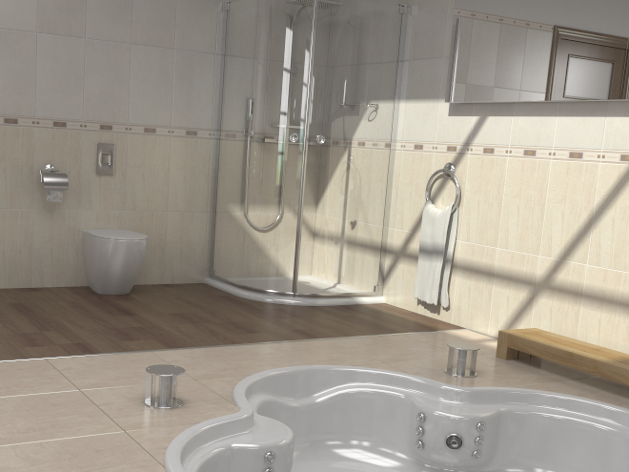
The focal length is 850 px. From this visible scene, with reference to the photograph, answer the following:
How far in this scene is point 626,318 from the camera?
414 centimetres

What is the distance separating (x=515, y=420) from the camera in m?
3.64

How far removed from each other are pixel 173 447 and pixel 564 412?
1813 millimetres

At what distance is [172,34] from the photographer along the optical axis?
219 inches

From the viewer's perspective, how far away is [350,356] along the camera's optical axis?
13.6 feet

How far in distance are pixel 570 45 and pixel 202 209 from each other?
2634 millimetres

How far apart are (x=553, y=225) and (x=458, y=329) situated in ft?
2.80

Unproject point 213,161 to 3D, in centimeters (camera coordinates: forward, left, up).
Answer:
(585, 70, 51)

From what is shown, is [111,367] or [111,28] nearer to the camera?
[111,367]

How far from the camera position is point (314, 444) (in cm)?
376

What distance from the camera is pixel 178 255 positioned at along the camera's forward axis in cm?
579

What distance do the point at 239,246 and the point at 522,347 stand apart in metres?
2.08

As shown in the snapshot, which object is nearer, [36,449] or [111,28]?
[36,449]

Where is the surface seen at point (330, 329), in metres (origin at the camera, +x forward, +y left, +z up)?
(4.71, -0.09, -0.52)

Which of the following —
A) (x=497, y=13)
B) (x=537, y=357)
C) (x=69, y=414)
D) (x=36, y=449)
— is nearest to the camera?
(x=36, y=449)

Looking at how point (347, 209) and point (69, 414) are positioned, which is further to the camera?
point (347, 209)

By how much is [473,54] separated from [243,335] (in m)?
2.04

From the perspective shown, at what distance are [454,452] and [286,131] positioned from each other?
2485 mm

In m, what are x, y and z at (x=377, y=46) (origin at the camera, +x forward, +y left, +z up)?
(5.42, -0.39, 1.18)

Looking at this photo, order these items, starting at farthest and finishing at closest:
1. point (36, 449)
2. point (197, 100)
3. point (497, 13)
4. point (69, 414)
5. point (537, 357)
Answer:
1. point (197, 100)
2. point (497, 13)
3. point (537, 357)
4. point (69, 414)
5. point (36, 449)

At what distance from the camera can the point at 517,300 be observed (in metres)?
4.71

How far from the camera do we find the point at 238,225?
18.3 feet

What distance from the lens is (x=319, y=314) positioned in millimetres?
5126
